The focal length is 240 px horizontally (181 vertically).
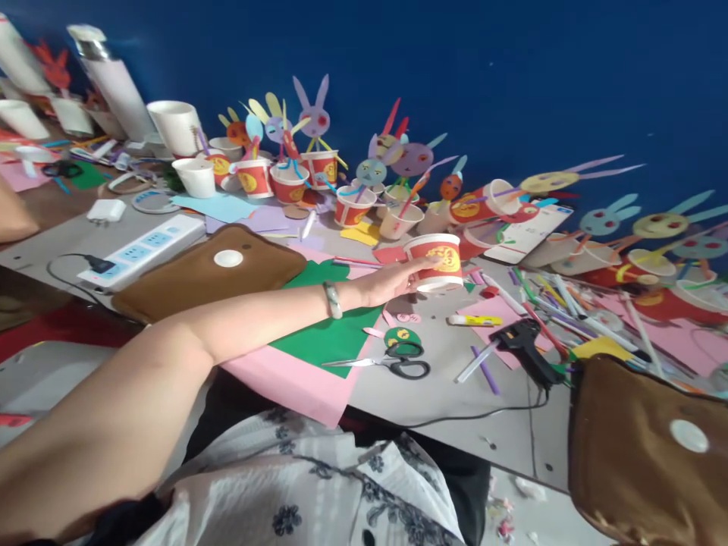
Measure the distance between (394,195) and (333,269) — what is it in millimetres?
240

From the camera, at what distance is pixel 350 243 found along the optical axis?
1.535 feet

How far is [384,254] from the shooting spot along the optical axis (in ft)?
1.564

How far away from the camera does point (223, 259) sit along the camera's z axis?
315 mm

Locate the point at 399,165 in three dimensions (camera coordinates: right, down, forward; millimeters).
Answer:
(58, -247, 436)

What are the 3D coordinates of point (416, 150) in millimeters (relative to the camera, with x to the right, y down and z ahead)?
(81, -262, 409)

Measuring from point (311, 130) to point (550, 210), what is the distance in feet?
1.504

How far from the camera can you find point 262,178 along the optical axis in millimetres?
431

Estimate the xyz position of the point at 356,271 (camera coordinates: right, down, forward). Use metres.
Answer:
(-0.016, -0.004, 0.421)

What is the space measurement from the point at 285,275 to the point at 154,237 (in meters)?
0.219

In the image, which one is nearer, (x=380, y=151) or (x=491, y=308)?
(x=380, y=151)

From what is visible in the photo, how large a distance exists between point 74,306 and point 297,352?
646 millimetres

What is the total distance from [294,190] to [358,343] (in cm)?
38.8

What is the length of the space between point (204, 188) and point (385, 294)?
1.406 ft

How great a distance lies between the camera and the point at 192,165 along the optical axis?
397mm

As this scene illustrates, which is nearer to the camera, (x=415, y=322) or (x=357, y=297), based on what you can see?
(x=357, y=297)

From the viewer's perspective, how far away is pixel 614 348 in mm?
438

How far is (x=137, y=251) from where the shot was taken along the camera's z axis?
1.006 feet

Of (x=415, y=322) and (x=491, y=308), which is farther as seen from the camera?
(x=491, y=308)

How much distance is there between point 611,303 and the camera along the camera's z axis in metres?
0.540

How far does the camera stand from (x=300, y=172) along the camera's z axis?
0.443 m
